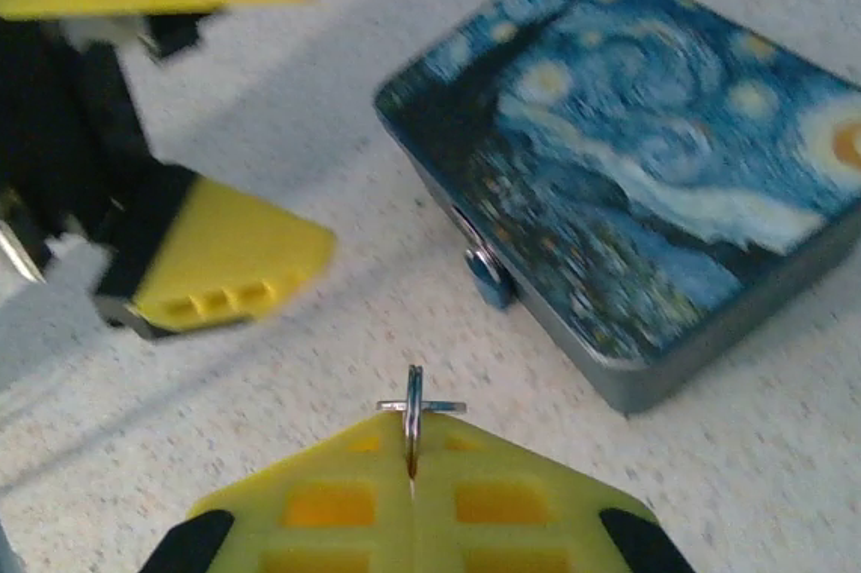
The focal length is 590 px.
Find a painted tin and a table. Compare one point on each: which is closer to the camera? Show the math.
Painted tin: pixel (644, 190), depth: about 20.6 cm
Table: pixel (296, 356), depth: about 31.0 cm
Comparison: 20.6 < 31.0
Closer: painted tin
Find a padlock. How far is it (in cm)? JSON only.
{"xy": [487, 276], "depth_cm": 26.2}
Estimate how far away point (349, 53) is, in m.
0.42
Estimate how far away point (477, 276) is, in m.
0.27
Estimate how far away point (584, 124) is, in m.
0.23
